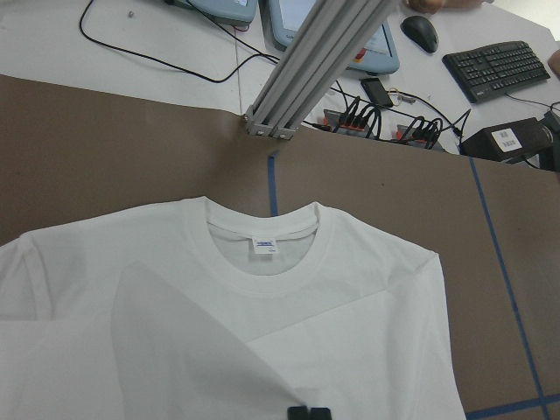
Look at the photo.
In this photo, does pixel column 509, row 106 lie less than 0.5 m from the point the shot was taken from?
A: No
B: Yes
A: No
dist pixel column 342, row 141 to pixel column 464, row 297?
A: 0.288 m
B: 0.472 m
A: 0.288 m
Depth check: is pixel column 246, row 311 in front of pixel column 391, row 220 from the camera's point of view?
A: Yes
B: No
A: Yes
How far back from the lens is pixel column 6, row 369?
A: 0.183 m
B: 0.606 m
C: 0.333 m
C: 0.333 m
